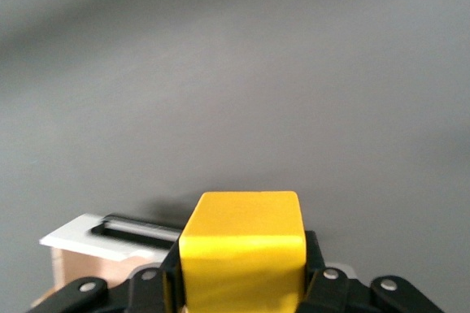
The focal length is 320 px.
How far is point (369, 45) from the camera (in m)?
0.473
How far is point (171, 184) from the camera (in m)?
0.609
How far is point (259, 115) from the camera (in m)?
0.535
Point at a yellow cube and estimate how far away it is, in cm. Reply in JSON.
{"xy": [242, 240], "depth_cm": 12.4}
